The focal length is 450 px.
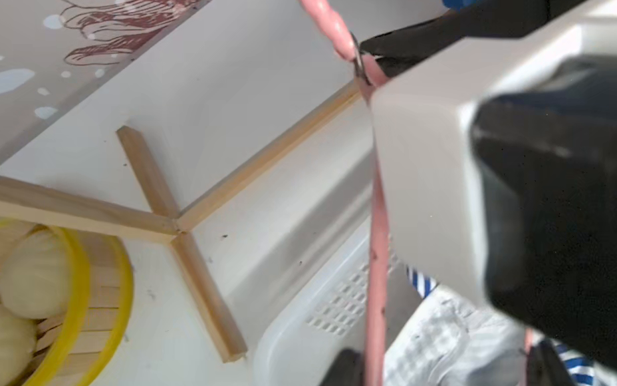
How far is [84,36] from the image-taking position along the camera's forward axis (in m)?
0.623

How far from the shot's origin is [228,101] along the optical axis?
55.9cm

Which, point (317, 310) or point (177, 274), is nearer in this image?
point (317, 310)

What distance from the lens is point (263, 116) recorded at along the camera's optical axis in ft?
1.762

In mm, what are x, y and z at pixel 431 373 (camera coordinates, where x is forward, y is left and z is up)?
(326, -89, -117)

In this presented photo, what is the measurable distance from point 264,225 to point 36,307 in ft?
0.660

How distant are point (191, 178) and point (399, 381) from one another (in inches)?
12.45

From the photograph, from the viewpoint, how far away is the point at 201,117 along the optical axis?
56.7cm

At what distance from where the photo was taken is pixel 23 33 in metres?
0.591

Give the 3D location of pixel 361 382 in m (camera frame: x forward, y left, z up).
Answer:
(0.096, -0.012, -0.034)

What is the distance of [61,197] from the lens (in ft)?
1.331

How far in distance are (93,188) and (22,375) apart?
0.568ft

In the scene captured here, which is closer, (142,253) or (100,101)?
(142,253)

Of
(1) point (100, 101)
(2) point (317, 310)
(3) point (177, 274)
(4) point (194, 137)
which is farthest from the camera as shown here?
(1) point (100, 101)

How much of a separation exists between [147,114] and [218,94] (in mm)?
86

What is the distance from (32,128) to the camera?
679 millimetres

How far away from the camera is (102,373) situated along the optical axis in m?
0.529

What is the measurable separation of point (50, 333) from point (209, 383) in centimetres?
15.7

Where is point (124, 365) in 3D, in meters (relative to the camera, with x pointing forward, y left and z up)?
(0.523, 0.160, -0.145)

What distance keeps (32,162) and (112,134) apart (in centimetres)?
9.8

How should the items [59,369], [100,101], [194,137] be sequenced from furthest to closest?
[100,101] → [194,137] → [59,369]

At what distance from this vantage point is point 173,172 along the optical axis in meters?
0.561
